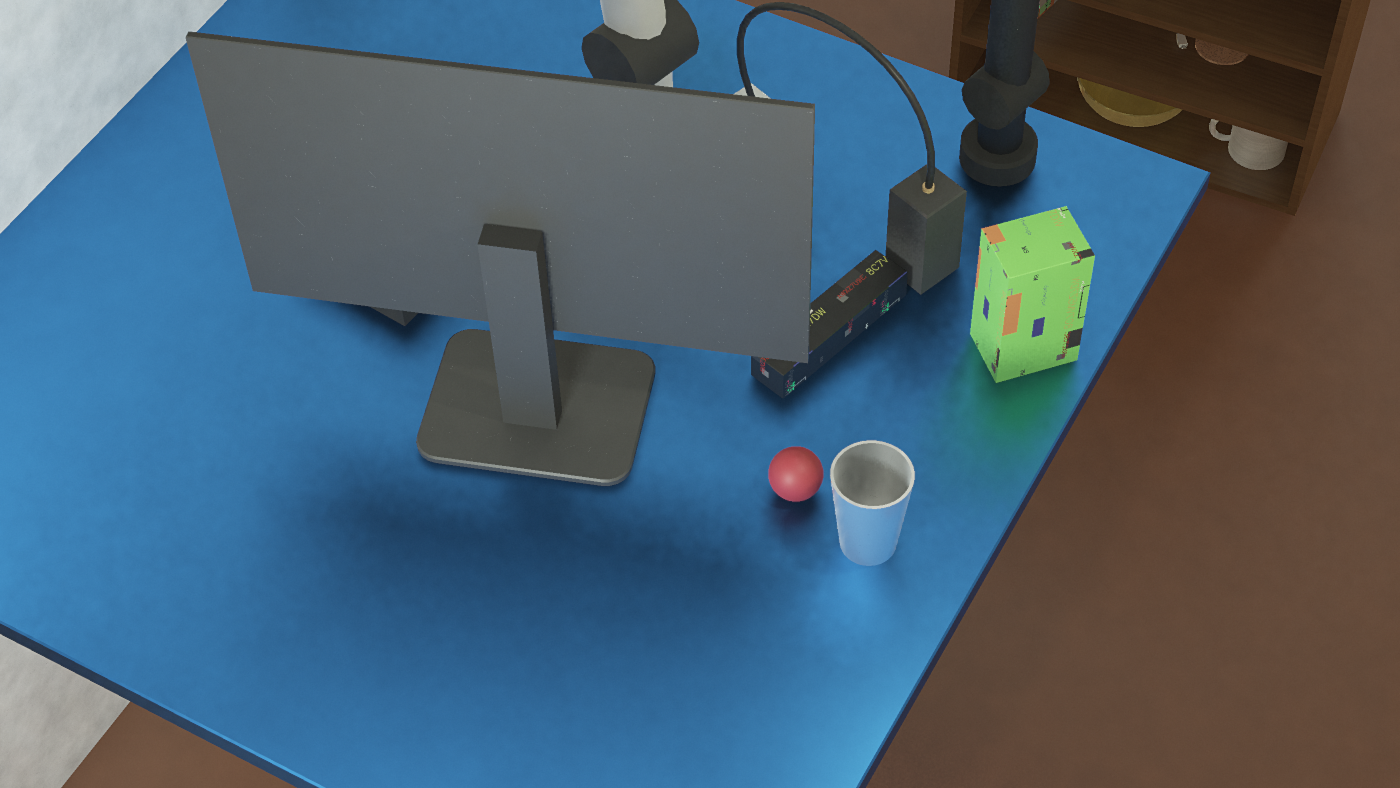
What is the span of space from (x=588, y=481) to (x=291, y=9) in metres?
0.784

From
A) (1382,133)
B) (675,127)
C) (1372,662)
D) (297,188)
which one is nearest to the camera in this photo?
(675,127)

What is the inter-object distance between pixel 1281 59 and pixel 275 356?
1.728m

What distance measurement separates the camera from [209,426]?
7.781 feet

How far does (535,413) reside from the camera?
7.650ft

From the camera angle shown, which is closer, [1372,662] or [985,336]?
[985,336]

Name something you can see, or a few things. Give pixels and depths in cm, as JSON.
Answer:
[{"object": "box", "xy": [1031, 293], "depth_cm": 228.4}]

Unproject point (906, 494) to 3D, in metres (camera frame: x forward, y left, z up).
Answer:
(2.164, -0.191, -0.093)

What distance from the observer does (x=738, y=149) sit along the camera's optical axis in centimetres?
201.8

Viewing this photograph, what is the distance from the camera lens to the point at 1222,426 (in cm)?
343.9

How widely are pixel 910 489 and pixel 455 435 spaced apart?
476mm

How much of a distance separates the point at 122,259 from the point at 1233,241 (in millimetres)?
1854

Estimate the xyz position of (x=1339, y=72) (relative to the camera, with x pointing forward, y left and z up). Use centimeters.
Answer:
(355.1, -96.9, 48.7)

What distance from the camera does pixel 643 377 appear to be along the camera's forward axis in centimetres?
238.5

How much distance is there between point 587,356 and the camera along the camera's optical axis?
240.4cm

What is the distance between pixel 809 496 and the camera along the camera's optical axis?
7.471 ft

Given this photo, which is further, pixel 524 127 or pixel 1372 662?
pixel 1372 662

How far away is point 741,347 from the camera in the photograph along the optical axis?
2.232 m
